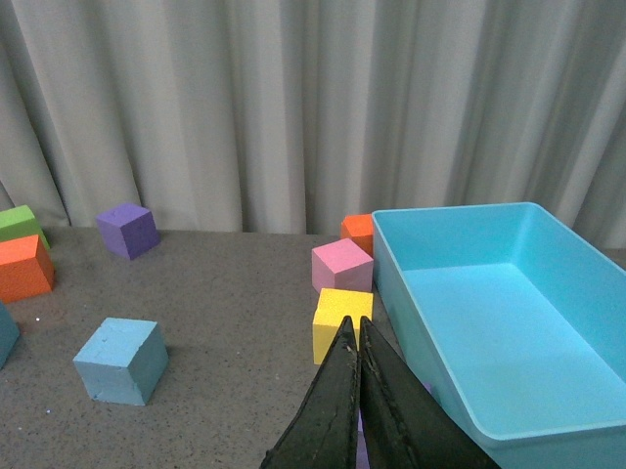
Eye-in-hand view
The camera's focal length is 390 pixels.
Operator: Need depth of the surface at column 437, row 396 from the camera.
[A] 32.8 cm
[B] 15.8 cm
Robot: A
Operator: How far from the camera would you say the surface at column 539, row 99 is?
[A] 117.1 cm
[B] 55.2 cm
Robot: B
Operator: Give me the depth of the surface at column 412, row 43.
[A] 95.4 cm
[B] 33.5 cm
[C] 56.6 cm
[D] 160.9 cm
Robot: C
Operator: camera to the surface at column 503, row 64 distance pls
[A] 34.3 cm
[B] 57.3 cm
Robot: B
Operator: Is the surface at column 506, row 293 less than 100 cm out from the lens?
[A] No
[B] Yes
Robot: B
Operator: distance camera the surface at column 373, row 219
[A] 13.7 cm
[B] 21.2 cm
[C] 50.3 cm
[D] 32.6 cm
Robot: C
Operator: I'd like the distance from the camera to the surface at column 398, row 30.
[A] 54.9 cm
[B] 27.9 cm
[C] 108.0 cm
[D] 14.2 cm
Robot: A
